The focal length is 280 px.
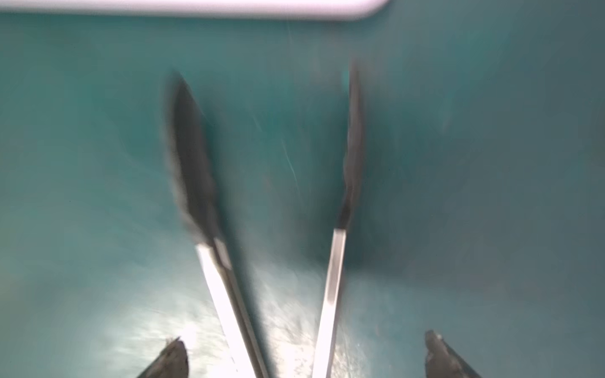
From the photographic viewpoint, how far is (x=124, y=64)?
20.6cm

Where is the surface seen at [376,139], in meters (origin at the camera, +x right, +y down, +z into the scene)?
(0.049, -0.030, 0.186)

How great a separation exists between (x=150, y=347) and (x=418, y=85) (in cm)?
23.8

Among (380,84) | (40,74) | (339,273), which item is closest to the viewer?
(339,273)

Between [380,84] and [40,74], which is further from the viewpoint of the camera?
[40,74]

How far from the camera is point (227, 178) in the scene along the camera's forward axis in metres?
0.192

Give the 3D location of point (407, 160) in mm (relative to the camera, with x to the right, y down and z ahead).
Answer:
(68, -17, 183)

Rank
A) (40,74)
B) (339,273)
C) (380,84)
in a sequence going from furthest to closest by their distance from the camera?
(40,74) > (380,84) > (339,273)

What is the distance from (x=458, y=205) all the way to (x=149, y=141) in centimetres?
20.9

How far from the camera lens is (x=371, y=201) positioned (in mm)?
183

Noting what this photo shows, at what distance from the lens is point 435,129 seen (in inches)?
7.25

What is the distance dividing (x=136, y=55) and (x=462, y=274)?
260 mm

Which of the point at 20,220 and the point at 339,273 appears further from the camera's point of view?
the point at 20,220

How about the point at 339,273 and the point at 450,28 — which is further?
the point at 450,28

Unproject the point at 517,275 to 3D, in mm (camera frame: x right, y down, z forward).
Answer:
(131, 49, 172)

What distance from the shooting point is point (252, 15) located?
0.202 m

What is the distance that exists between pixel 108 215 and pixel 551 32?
0.315 meters

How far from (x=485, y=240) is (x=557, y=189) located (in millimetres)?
53

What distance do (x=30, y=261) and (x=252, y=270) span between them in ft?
0.517

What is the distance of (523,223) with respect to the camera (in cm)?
17.4

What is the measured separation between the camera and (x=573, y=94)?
180 millimetres

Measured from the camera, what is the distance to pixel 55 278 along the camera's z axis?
0.195 m

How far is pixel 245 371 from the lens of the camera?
169 mm
